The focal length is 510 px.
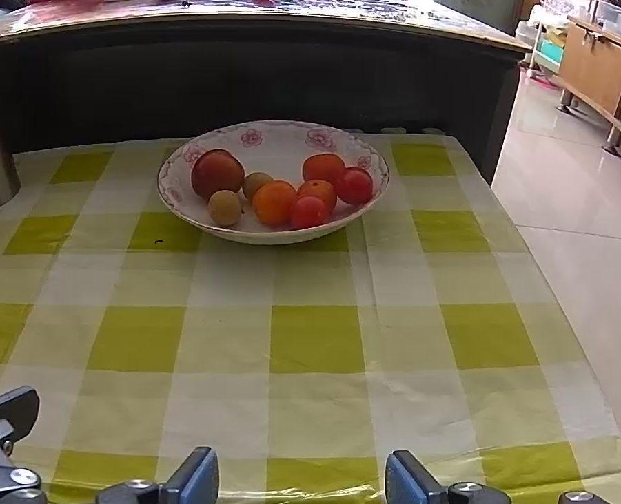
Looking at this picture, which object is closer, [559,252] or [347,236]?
[347,236]

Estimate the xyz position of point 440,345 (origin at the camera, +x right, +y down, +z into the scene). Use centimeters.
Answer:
(8.1, 5.6, 30.7)

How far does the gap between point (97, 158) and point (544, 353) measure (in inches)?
17.54

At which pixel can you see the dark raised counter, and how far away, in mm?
[253, 63], 482 mm

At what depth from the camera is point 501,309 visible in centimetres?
33.2

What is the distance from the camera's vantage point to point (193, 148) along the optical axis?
443 mm

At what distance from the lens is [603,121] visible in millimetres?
1795

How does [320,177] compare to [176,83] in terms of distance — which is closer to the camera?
[320,177]

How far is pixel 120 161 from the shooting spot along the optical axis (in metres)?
0.487

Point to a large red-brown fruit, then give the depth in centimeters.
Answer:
[218, 173], 39.8 centimeters

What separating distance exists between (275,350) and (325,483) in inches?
3.67

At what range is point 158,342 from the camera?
0.306 meters

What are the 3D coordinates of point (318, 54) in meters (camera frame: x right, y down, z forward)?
(0.009, -0.197, 0.481)

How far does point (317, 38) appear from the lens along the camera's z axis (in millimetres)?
470

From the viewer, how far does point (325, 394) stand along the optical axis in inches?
10.94

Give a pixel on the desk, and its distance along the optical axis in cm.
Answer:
(226, 337), 31.1 cm

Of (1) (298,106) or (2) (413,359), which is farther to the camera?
(1) (298,106)

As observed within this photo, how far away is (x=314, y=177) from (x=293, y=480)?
0.253 m

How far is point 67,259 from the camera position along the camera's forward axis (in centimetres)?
36.7

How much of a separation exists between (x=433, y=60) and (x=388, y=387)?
0.359 m
